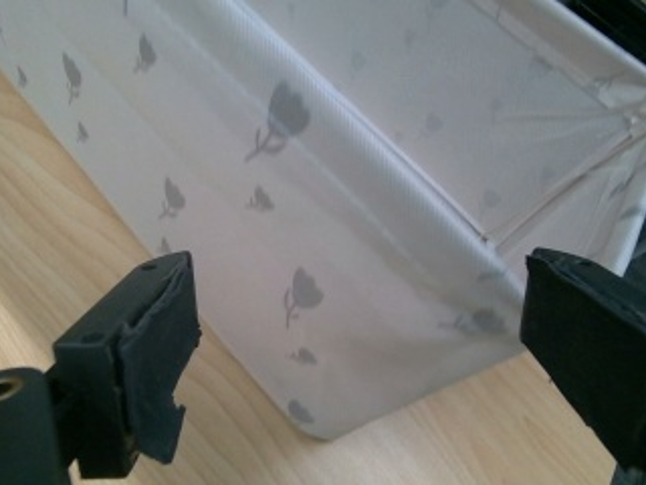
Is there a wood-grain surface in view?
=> Yes, a light wood-grain surface is visible.
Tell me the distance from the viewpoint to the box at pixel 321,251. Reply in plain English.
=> Roughly 0.175 m.
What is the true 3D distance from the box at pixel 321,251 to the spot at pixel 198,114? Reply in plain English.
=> That's roughly 0.078 m.
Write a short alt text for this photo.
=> Gripper above a patterned fabric bin
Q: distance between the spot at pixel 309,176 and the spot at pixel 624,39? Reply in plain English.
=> 1.056 m or so.
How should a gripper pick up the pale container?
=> Pinch its top rim gently
